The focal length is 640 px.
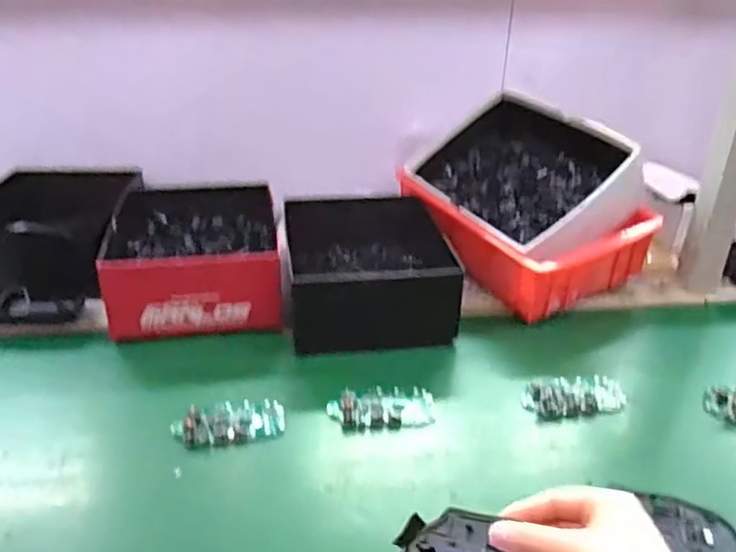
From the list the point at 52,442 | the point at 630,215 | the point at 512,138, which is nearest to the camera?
the point at 52,442

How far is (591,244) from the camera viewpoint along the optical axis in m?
0.750

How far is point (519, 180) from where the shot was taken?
809 millimetres

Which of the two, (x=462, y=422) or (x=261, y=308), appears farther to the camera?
(x=261, y=308)

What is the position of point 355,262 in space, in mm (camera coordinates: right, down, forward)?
(-16, -18, 857)

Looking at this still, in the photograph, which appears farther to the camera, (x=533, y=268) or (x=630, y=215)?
(x=630, y=215)

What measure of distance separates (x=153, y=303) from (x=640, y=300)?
57.9 centimetres

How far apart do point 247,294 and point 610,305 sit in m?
0.439

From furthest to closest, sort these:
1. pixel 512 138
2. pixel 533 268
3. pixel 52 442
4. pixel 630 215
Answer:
pixel 512 138 → pixel 630 215 → pixel 533 268 → pixel 52 442

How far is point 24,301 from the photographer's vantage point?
2.366 feet

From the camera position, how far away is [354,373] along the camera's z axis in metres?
0.672

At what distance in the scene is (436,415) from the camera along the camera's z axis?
2.004 ft

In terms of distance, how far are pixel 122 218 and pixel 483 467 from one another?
541mm

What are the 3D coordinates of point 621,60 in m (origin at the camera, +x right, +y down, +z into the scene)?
(0.352, -0.300, 0.896)

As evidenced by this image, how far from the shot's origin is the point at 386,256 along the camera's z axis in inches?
33.84

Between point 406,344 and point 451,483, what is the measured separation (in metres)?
0.197

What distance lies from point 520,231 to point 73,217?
0.546 metres

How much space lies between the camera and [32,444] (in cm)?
56.7

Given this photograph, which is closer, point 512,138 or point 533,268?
point 533,268

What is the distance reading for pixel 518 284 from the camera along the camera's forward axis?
2.415ft

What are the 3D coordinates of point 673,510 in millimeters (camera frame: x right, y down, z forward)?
(247, 190, 520)

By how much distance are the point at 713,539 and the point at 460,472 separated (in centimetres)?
19.7

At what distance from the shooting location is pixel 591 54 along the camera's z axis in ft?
2.971
